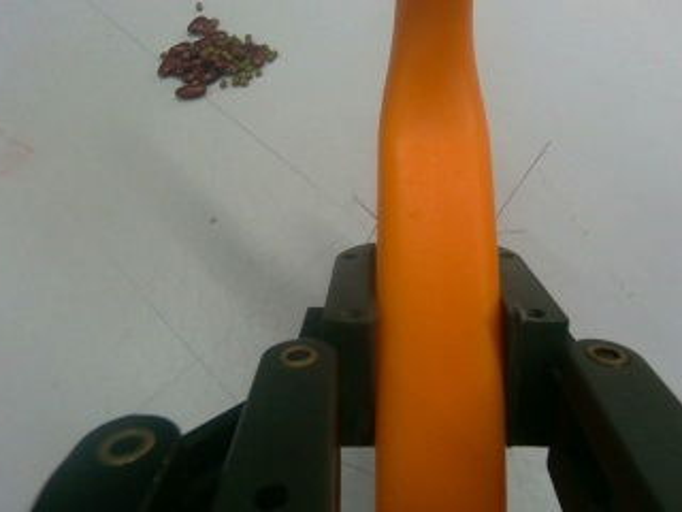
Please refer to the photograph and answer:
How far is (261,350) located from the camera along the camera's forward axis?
0.638 ft

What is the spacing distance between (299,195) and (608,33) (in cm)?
23.1

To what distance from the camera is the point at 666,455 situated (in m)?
0.047

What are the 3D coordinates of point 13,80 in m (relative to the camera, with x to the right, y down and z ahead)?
(-0.184, -0.100, 0.279)

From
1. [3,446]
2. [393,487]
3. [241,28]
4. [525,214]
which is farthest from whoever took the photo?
[241,28]

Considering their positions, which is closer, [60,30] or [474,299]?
[474,299]

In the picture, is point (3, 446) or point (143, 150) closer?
point (3, 446)

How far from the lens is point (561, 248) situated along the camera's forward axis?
210 millimetres

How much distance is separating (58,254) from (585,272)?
240mm

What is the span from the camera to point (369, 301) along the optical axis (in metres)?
0.083

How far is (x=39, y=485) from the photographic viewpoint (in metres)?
0.175

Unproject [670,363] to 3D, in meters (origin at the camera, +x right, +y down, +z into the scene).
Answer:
(0.138, 0.045, 0.181)

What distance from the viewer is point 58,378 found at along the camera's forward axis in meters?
0.193

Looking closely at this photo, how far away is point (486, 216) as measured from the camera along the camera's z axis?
86mm

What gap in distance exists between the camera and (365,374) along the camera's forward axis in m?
0.078

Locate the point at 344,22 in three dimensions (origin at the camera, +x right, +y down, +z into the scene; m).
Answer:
(0.003, -0.150, 0.297)

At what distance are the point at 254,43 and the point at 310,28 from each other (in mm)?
36

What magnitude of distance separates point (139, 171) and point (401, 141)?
189 mm

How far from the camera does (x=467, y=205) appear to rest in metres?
0.086

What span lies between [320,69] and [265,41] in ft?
0.141

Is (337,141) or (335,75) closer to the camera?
(337,141)

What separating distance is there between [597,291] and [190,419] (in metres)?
0.179

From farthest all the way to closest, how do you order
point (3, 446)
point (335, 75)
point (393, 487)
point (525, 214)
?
point (335, 75)
point (525, 214)
point (3, 446)
point (393, 487)
